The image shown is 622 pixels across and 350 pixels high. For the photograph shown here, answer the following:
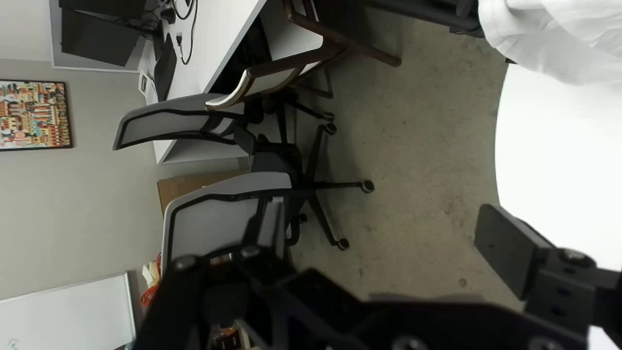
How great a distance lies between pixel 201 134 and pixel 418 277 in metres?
1.21

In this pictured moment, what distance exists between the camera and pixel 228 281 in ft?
0.37

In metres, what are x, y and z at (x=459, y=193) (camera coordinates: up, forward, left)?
(-0.069, 1.342, -0.563)

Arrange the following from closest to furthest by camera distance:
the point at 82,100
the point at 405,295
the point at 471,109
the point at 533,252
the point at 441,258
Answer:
the point at 533,252
the point at 471,109
the point at 441,258
the point at 405,295
the point at 82,100

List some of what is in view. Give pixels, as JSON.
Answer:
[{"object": "cloth", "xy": [548, 36]}]

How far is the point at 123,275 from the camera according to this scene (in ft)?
6.34

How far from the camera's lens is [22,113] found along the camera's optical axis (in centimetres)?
188.6

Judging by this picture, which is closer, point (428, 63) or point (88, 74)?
point (428, 63)

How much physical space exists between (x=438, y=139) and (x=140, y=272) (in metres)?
1.70

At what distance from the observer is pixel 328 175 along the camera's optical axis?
1.97 m

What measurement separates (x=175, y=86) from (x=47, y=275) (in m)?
1.13

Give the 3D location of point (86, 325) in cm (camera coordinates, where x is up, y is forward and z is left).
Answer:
(-75.8, 179.4, 112.1)

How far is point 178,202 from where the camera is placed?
1.21 m

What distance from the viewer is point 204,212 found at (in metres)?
1.31

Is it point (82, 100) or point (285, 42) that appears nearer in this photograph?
point (285, 42)

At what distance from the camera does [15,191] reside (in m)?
1.80

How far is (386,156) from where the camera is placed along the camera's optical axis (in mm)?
1620

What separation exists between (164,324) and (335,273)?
1996 millimetres
